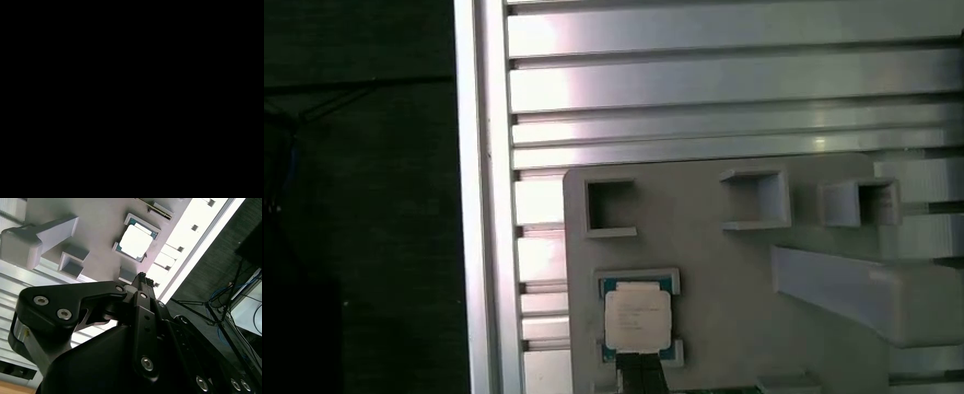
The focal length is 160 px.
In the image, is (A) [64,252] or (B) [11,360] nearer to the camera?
(A) [64,252]

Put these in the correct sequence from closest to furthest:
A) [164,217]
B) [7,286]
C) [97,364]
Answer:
[97,364] → [164,217] → [7,286]

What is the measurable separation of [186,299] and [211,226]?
1.144 metres

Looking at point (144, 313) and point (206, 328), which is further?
point (206, 328)

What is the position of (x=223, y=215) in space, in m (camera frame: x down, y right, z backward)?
(-0.125, 0.145, -0.251)

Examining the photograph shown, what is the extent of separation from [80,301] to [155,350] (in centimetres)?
4.5

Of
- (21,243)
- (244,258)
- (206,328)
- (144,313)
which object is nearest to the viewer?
(144,313)

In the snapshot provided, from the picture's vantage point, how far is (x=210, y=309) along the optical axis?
3.740ft

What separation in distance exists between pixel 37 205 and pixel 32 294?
0.787 feet

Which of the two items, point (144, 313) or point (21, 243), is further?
point (21, 243)

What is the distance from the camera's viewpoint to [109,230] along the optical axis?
0.858 feet

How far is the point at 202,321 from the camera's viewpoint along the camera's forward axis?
1.456 m

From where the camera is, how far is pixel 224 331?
0.946 meters

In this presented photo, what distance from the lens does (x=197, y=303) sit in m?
1.307

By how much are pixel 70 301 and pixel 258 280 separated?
1.337 meters

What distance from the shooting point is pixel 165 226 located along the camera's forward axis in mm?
255

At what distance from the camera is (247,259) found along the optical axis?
1095 mm

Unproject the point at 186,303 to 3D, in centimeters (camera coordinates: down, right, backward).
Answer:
(6.4, 45.7, -131.3)

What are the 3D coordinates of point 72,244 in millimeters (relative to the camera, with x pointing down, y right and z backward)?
(-86, -98, -276)

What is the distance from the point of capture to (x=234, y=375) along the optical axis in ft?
0.281

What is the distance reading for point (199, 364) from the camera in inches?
2.96

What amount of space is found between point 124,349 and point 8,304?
386 mm
